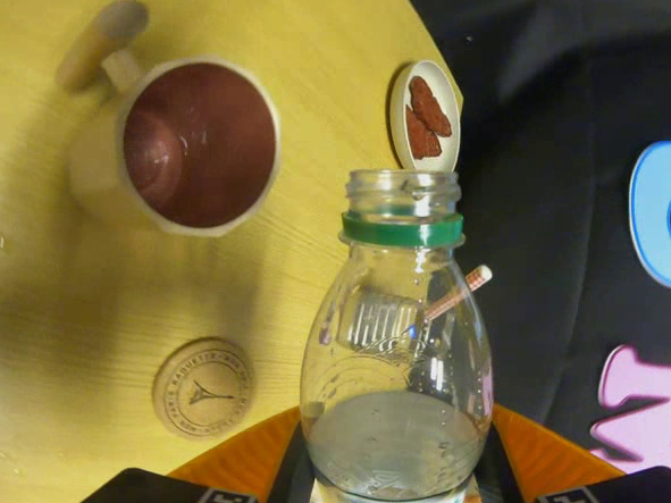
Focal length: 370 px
The camera sees the small round dish @ (425,116) at a depth of 49 cm.
The photo places the black booth wall @ (629,59) at a depth of 51 cm.
The black booth wall @ (629,59) lies at a distance from the small round dish @ (425,116) of about 55 cm.
Looking through the camera, the round wooden coaster @ (203,387) is about 24 cm away.
The vector from the point at (241,489) to the round wooden coaster @ (203,387) has a length of 18 cm.
The point at (375,202) is at a depth of 9 cm.
Of the point at (277,378) and the point at (375,116), the one with the larger depth is the point at (375,116).
In camera coordinates, the point at (332,352) has a depth of 10 cm.
